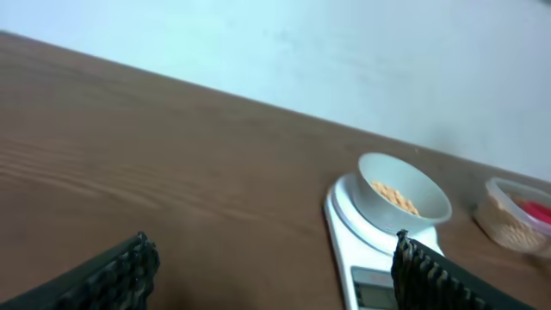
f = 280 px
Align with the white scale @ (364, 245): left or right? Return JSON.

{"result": "right"}

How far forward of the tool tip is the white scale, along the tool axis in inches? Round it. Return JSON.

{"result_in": 7}

